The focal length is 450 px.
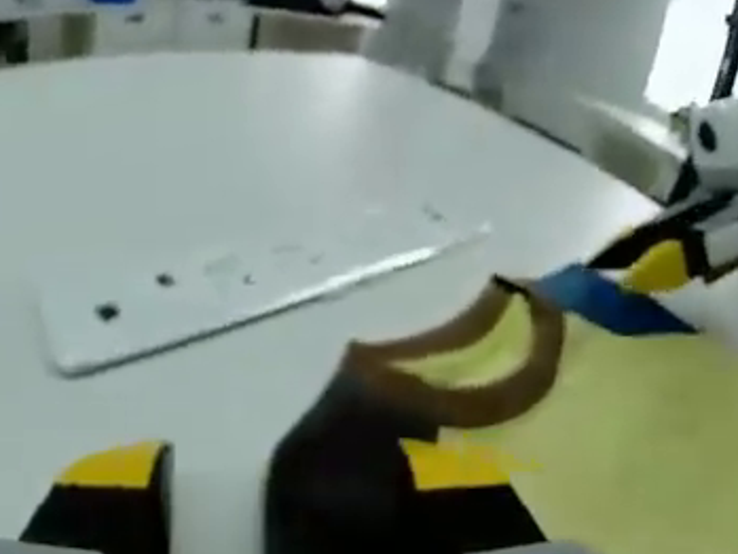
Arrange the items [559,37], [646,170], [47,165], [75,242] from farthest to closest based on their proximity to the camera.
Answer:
[559,37]
[646,170]
[47,165]
[75,242]

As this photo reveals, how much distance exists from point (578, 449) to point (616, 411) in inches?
1.74

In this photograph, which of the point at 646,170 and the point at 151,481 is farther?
the point at 646,170

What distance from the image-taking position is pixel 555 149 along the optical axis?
663mm

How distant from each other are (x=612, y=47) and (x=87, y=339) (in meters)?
4.578

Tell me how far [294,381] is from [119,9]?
6.561 ft

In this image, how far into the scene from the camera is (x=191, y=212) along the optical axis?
251mm

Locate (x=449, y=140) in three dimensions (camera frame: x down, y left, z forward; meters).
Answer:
(-0.160, -0.100, 0.516)

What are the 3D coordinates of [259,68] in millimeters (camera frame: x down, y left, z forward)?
(-318, 158, 618)

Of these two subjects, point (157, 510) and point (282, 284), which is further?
point (282, 284)

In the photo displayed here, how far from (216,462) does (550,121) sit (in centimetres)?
434.4

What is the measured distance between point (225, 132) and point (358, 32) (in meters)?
2.254

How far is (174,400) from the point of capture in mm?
150

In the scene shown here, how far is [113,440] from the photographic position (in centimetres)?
12.7

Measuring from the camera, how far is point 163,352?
166 mm

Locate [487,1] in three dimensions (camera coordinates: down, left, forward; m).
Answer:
(-2.473, -1.215, 3.488)

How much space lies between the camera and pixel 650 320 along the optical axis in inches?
10.37

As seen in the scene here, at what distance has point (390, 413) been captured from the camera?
0.164 metres

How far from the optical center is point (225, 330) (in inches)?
7.35

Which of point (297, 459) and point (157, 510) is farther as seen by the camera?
point (297, 459)

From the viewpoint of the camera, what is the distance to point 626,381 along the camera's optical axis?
22.2 cm

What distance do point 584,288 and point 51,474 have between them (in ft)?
0.989

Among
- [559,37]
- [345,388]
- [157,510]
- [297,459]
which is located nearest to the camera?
[157,510]
